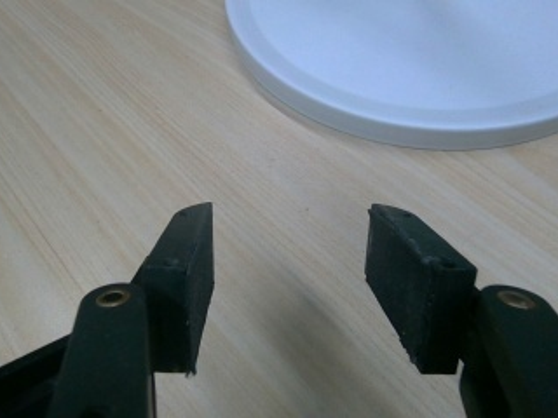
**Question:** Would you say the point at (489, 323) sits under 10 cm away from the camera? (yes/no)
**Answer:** Yes

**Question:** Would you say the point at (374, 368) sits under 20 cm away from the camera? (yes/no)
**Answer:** Yes

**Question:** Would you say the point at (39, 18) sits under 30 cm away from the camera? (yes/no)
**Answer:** Yes

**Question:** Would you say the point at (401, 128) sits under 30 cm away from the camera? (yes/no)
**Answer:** Yes

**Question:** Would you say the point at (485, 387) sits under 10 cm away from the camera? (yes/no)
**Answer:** Yes

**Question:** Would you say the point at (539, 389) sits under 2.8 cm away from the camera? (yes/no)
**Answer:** No

